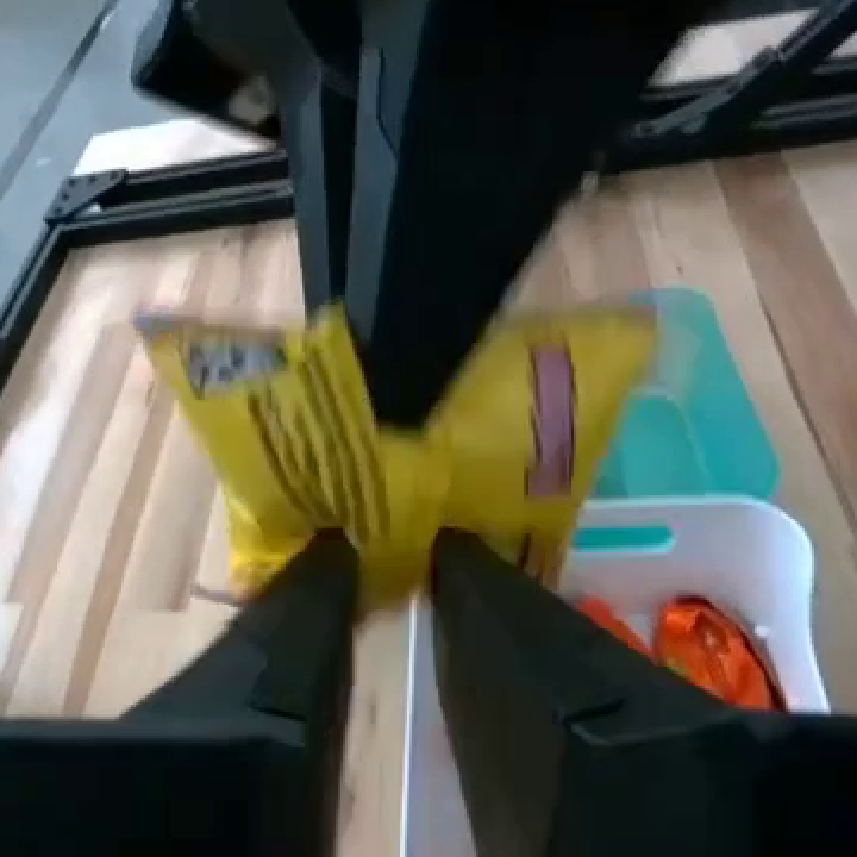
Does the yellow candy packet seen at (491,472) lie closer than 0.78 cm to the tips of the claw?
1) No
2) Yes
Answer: 1)
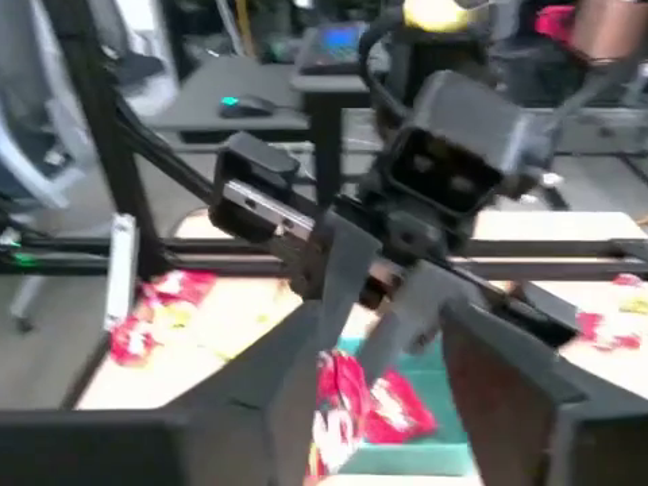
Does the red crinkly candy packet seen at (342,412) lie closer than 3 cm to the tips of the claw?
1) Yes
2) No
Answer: 2)
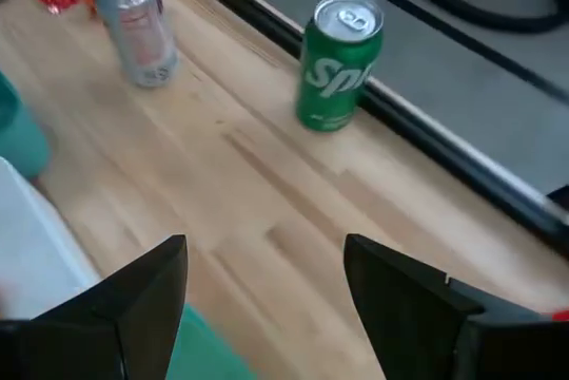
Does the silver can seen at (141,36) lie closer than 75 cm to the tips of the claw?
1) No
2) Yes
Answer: 2)
